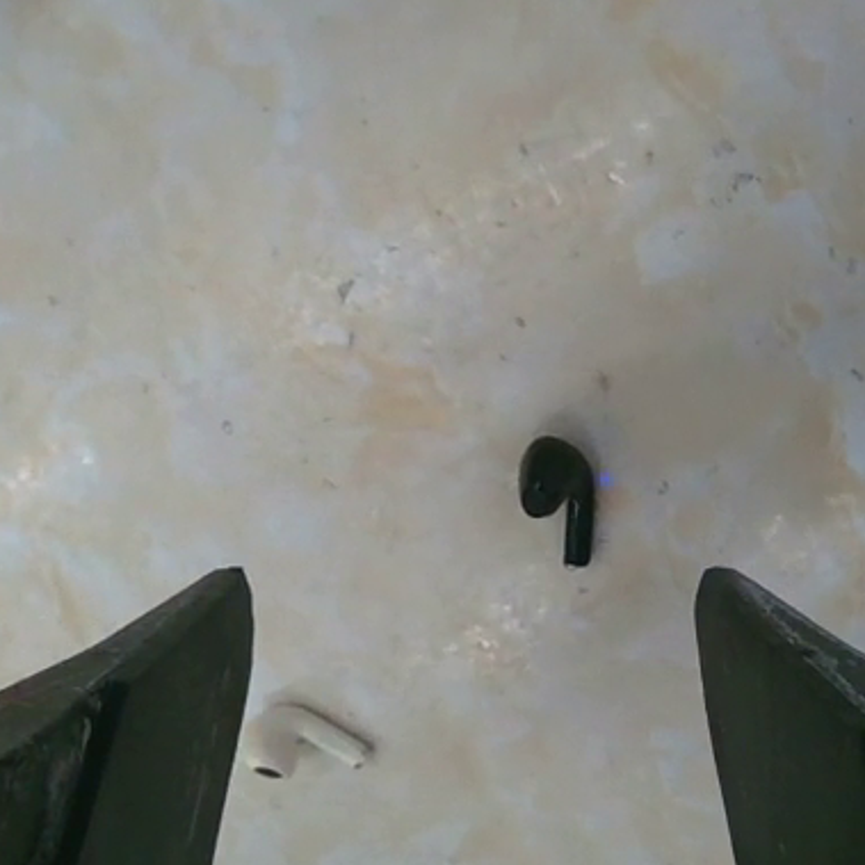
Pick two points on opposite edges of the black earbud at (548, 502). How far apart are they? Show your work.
Actual size ≈ 1.6 cm
Opposite edges: (521, 502), (594, 502)
Size in pixels = 594 − 521 = 73 px
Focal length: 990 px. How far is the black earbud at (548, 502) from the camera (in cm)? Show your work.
Distance from the camera = focal length × actual size / size in pixels = 990 × 1.6 / 73 = 21.7 cm
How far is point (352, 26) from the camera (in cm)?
20.7
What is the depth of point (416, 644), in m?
0.24
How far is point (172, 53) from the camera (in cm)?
21.7
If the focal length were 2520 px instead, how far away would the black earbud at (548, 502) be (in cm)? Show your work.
Distance from the camera = focal length × actual size / size in pixels = 2520 × 1.6 / 73 = 55.2 cm
